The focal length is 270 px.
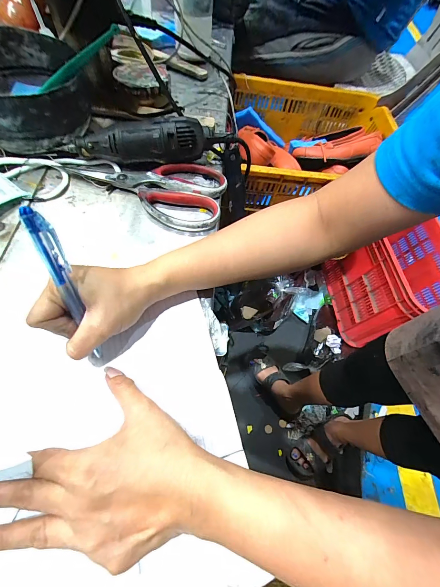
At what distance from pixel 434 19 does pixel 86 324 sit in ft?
4.736

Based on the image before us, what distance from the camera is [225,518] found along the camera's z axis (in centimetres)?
16.2

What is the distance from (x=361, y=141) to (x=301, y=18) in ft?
1.243

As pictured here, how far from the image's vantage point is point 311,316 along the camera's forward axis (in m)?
1.128

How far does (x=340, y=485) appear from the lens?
2.843 feet

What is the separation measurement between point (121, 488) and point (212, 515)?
5.7 centimetres

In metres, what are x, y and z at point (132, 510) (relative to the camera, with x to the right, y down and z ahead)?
(-0.053, 0.131, 0.164)

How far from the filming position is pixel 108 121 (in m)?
0.404

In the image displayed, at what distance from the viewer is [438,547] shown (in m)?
0.150

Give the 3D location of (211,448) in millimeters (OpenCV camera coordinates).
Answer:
(-7, 122, 215)

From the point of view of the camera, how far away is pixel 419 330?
0.455 m

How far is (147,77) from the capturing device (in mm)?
409

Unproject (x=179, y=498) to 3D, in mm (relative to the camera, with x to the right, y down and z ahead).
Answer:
(-25, 126, 167)

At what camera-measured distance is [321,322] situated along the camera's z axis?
3.469 ft

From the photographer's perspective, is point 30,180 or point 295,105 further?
point 295,105

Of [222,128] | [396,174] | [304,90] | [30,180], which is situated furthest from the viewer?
[304,90]

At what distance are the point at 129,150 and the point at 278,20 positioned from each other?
2.447 feet

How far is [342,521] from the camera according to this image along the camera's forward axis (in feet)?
0.521

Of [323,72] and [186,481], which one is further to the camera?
[323,72]

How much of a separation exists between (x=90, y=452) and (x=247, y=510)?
10.3cm

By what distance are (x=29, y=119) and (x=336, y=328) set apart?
103.4 cm

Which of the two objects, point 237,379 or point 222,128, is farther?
point 237,379

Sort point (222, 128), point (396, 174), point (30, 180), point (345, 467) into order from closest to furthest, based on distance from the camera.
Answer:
point (396, 174)
point (30, 180)
point (222, 128)
point (345, 467)
